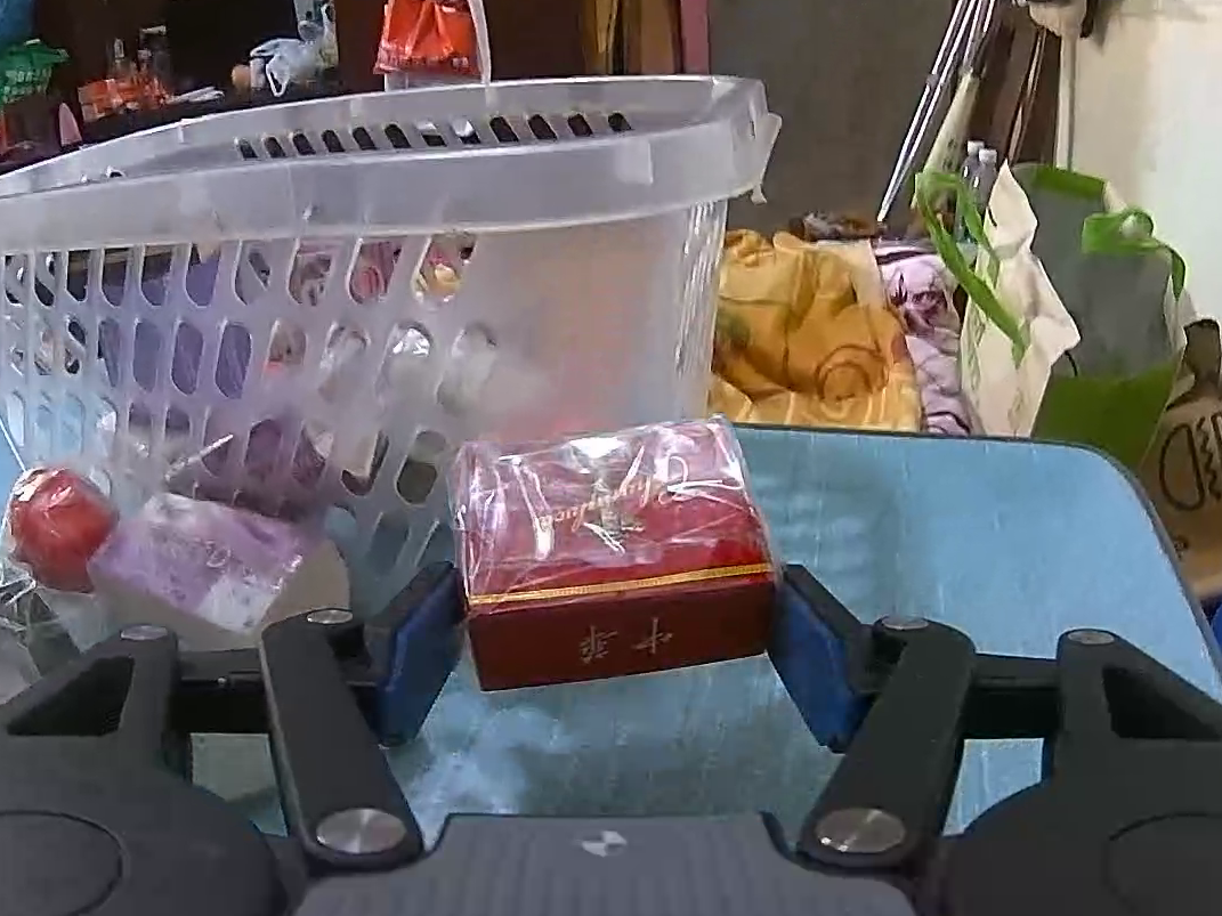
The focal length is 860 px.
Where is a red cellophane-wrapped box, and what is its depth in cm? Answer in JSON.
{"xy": [616, 554], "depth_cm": 13.3}
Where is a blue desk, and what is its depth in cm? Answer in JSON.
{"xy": [970, 520], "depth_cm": 25.3}
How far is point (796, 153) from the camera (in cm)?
252.6
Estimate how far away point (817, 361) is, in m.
0.953
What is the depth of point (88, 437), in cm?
23.1
